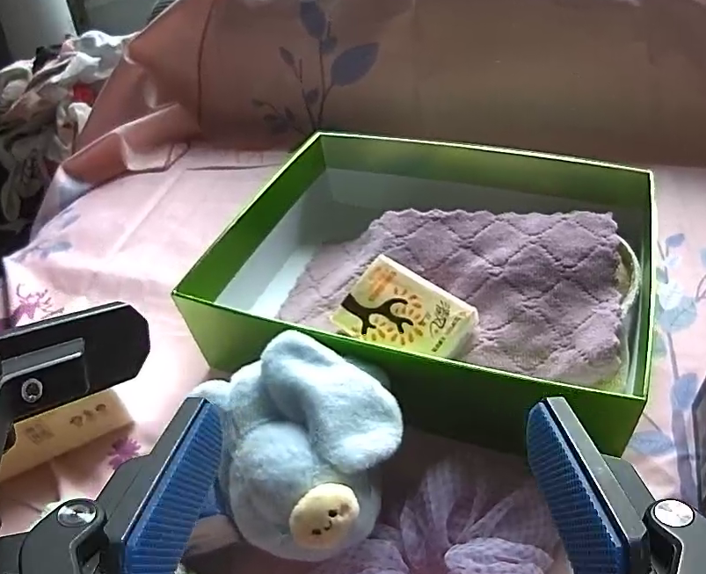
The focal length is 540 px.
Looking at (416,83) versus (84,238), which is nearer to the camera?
(84,238)

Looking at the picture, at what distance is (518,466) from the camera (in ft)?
0.91

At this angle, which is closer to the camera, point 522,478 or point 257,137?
point 522,478

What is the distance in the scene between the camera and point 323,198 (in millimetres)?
468

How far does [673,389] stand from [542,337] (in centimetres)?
9.3

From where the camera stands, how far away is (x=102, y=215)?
52.7 cm

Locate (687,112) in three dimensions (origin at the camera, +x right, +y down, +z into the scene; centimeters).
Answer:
(34.5, -17.9, 46.3)

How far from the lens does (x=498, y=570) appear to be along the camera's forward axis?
0.656ft

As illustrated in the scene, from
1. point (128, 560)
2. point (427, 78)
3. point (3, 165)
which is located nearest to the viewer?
point (128, 560)

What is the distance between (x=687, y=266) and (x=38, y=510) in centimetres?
49.6

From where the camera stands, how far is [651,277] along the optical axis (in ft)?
0.88

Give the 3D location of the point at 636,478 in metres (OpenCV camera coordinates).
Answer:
(0.052, 0.036, 0.086)

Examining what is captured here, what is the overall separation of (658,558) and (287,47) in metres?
0.61

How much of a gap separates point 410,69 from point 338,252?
0.835 ft

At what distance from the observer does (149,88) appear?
0.61 m

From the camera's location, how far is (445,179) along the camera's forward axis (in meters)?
0.42

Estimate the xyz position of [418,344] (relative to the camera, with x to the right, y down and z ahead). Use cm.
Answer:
(3.7, 3.3, 30.8)

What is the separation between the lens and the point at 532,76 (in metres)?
0.51

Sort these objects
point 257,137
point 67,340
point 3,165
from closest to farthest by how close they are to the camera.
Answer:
point 67,340
point 257,137
point 3,165

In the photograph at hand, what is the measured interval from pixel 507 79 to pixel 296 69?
240mm

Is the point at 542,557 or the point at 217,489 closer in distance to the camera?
the point at 542,557

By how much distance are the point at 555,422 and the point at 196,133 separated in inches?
24.86

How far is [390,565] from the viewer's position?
0.23m
